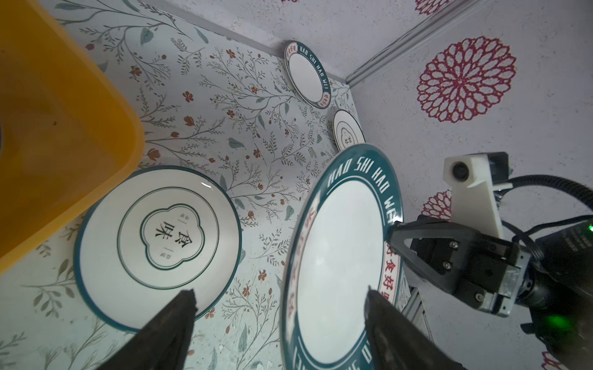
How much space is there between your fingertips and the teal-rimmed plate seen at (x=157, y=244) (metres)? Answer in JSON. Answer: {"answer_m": 0.215}
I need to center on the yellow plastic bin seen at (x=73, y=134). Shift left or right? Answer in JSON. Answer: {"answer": "left"}
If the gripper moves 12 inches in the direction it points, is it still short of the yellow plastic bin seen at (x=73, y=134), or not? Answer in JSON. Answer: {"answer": false}
